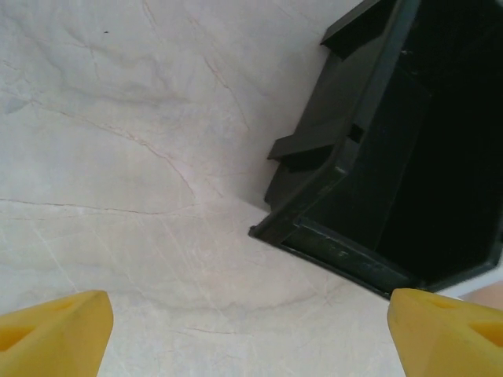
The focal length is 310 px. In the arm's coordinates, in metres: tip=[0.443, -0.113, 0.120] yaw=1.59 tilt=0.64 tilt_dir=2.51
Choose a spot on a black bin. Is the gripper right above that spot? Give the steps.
Black bin: pixel (377, 157)
Spot straight below the gripper: (181, 256)
Error right in the picture ≈ 0.142 m
Error up in the picture ≈ 0.063 m
Picture right, in the arm's axes = (cos(yaw), sin(yaw)) = (cos(1.59), sin(1.59)) = (-0.019, 1.000)
Picture up, in the arm's axes = (-sin(yaw), cos(yaw)) = (-1.000, -0.019)
Move = error right × picture right + error up × picture up = 0.142 × (-0.019, 1.000) + 0.063 × (-1.000, -0.019) = (-0.066, 0.141) m
Goal = tip + move = (0.443, -0.113) + (-0.066, 0.141) = (0.377, 0.028) m
Distance to move = √((-0.066)² + 0.141²) = 0.156 m
Lined up (within 0.02 m)? 0.156 ≥ 0.02, so no
